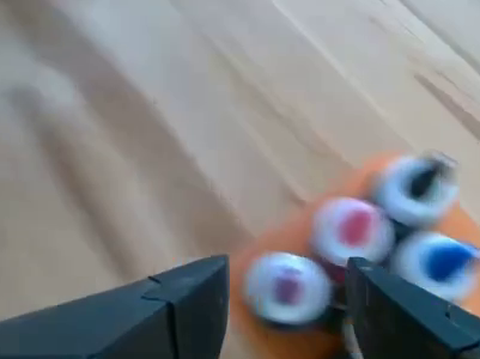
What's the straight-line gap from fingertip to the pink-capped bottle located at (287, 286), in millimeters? 46 mm
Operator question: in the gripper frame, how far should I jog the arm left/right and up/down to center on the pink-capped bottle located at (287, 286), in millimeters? 1 mm right, then 28 mm down
